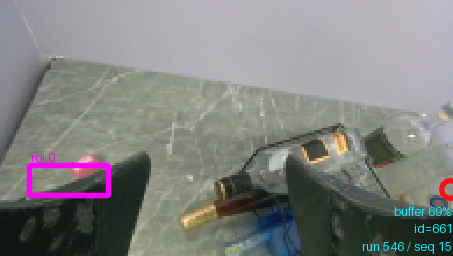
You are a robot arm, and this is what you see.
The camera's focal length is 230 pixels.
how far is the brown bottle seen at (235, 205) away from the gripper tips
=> about 283mm
